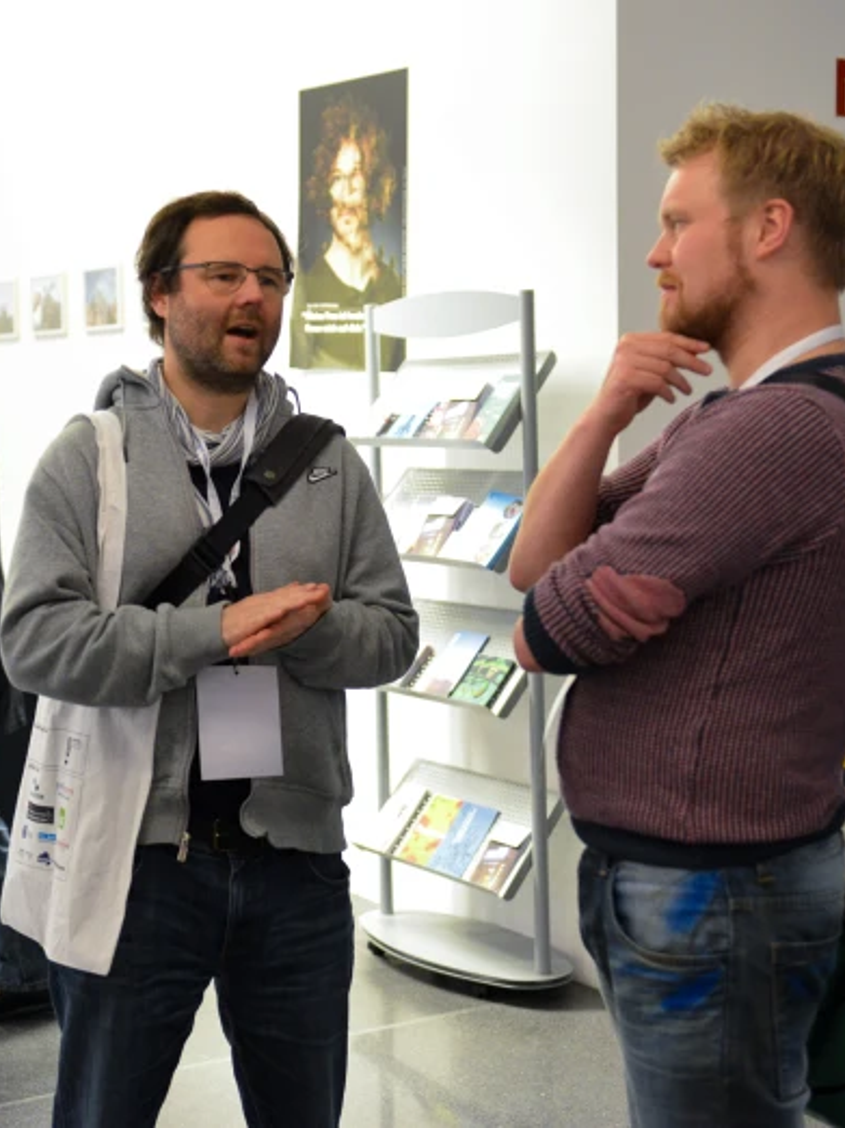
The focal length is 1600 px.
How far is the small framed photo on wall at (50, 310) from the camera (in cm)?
750.4
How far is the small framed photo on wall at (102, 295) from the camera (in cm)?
698.8
